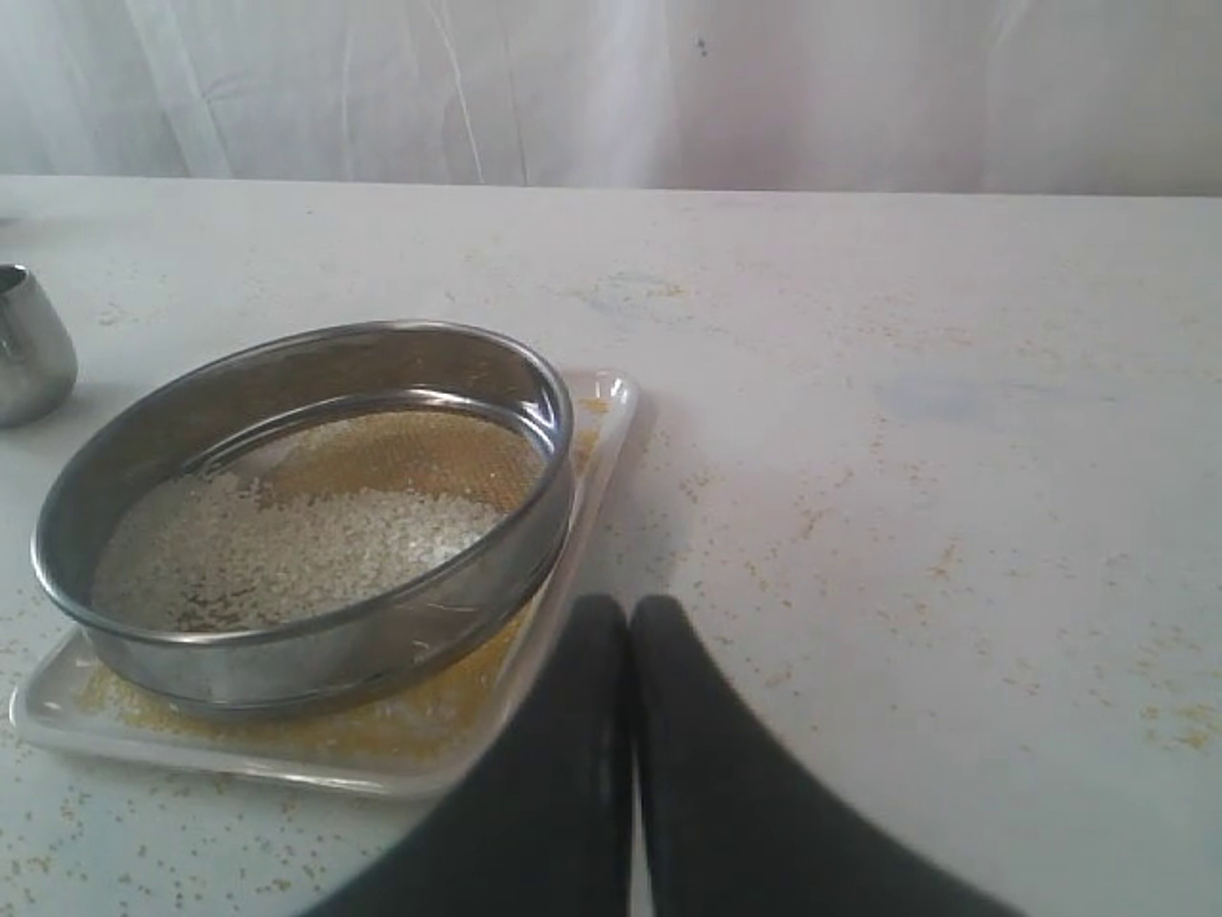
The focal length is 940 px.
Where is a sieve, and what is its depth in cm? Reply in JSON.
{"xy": [430, 409], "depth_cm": 46.4}
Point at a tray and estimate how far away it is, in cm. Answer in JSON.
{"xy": [409, 744], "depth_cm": 31.4}
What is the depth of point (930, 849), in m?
0.27
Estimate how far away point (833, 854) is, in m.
0.06
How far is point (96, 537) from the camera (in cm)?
38.0
